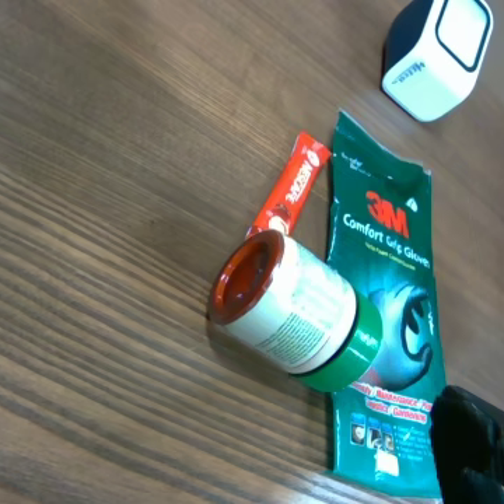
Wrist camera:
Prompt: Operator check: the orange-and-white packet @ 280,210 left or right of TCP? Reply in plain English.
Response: Looks like right.

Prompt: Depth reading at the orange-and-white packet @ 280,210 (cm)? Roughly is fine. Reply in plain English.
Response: 33 centimetres.

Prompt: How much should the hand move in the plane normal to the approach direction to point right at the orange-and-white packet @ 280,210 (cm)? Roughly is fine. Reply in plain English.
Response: Move the gripper 6 centimetres to the right and 5 centimetres down.

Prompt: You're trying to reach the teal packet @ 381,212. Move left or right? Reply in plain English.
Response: I'd say right.

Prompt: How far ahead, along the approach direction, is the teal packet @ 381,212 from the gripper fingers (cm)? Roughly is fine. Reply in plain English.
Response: 29 centimetres from the fingertips.

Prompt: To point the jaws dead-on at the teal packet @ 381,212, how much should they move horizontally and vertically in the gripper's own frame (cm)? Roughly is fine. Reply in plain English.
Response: The in-plane displacement from the gripper axis to the teal packet @ 381,212 amounts to 16 centimetres to the right and 7 centimetres down.

